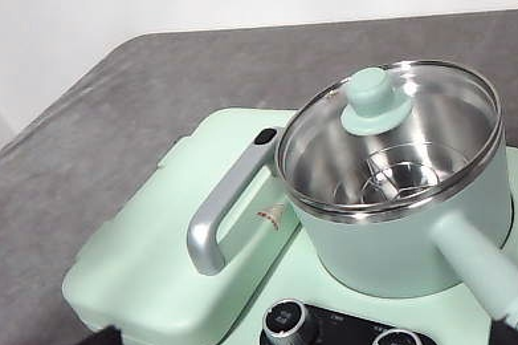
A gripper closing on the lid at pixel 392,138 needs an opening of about 9.5 centimeters.
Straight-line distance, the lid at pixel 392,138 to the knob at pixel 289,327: 14.8 centimeters.
